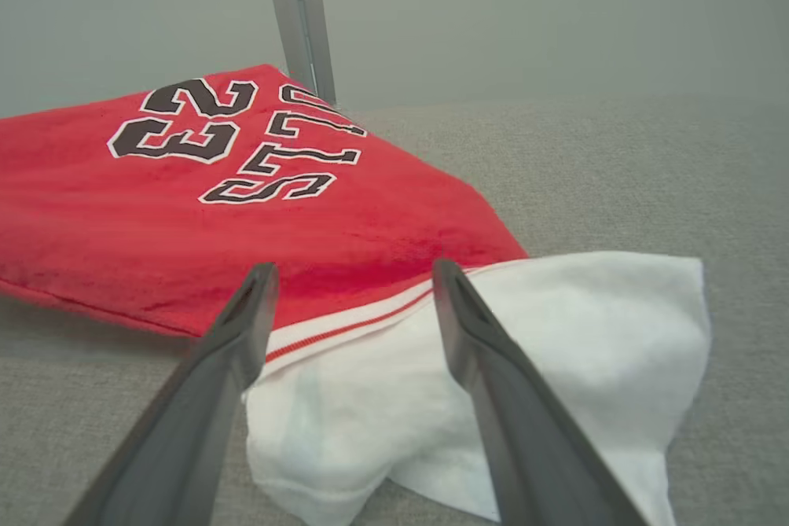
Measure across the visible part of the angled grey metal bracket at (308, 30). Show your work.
Actual span ≈ 6.6 cm
Endpoints: (279, 34), (326, 28)
Span in the image = sqrt((326 - 279)^2 + (34 - 28)^2) = 47 px
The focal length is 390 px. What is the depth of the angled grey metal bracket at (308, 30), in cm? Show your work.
Distance from the camera = focal length * actual span / span in the image = 390 * 6.6 / 47 = 54.8 cm
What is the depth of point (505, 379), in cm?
7.2
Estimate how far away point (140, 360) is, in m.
0.173
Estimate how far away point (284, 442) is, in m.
0.120
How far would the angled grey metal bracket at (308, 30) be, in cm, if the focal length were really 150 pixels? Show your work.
Distance from the camera = focal length * actual span / span in the image = 150 * 6.6 / 47 = 21.1 cm
